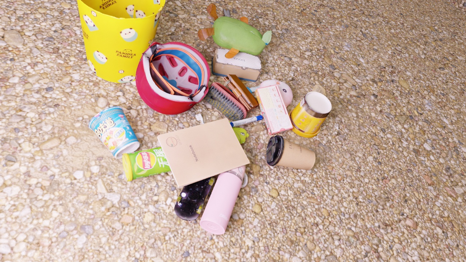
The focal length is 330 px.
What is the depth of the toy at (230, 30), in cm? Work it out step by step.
Opposite edges: (207, 10), (271, 37)
Real size parallel to the image plane ≈ 24.2 cm
Size in the image = sqrt((271 - 207)^2 + (37 - 10)^2) = 69 px
Distance = focal length * real size / size in the image = 330 * 24.2 / 69 = 115.7 cm
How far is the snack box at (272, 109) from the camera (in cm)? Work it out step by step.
Opposite edges: (265, 86), (281, 132)
Real size parallel to the image plane ≈ 15.4 cm
Size in the image = sqrt((281 - 265)^2 + (132 - 86)^2) = 49 px
Distance = focal length * real size / size in the image = 330 * 15.4 / 49 = 103.7 cm
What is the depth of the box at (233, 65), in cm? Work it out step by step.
Opposite edges: (212, 60), (261, 69)
Real size parallel to the image plane ≈ 17.4 cm
Size in the image = sqrt((261 - 212)^2 + (69 - 60)^2) = 50 px
Distance = focal length * real size / size in the image = 330 * 17.4 / 50 = 114.8 cm
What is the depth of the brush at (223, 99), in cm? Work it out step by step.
Opposite edges: (209, 87), (245, 117)
Real size parallel to the image plane ≈ 14.7 cm
Size in the image = sqrt((245 - 209)^2 + (117 - 87)^2) = 47 px
Distance = focal length * real size / size in the image = 330 * 14.7 / 47 = 103.2 cm
